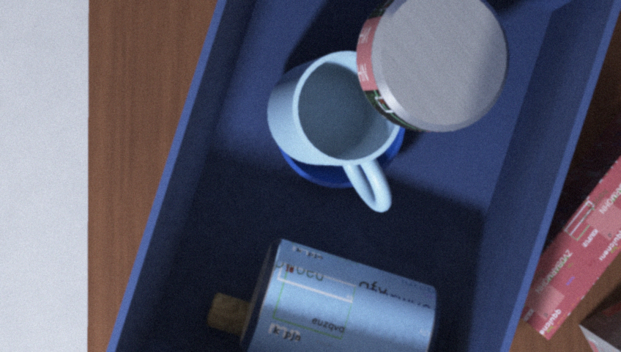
- Any idea how far the can located at (336, 306) is from the mug located at (332, 123)? Give it in mm.
- Approximately 130 mm.
- Quick check: how far is the surface at (607, 171) from the surface at (186, 81)? Give it in mm.
- I get 281 mm.
- Which is closest to the camera between the mug located at (332, 123) and the surface at (0, 116)?
- That would be the mug located at (332, 123).
- Would the can located at (336, 306) be more than 1000 mm from the camera in this shot?
- no
- depth of the surface at (607, 171)
Give it in mm.
- The depth is 648 mm.
- what depth is the surface at (155, 221) at
Give it in mm.
- I'd estimate 564 mm.
